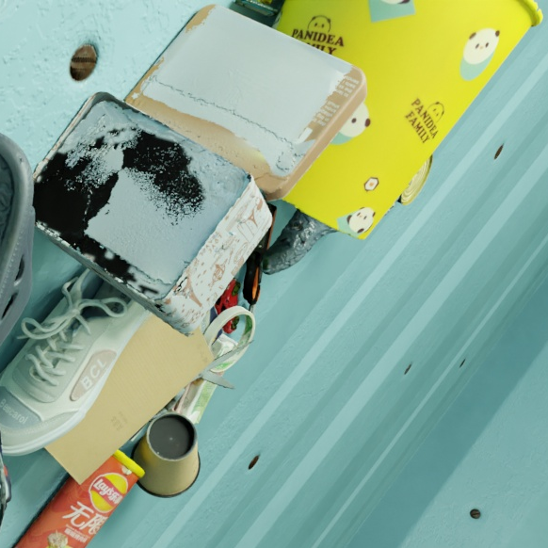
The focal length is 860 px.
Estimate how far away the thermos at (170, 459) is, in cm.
108.5
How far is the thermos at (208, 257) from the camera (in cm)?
84.0
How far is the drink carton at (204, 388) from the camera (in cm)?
110.7
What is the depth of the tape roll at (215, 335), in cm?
104.4
